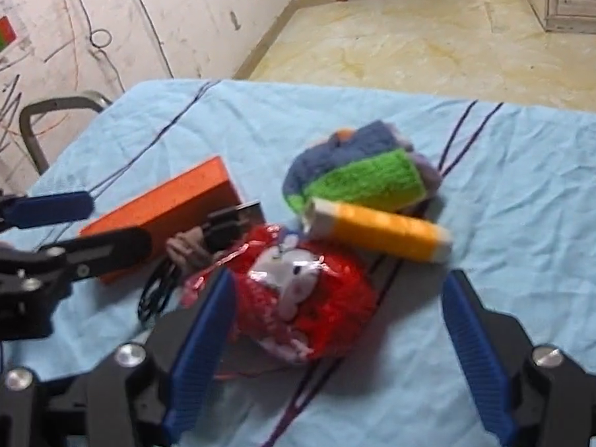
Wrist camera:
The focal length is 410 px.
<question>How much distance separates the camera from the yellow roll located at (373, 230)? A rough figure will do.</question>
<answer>15 cm</answer>
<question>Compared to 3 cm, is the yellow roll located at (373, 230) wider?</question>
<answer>No</answer>
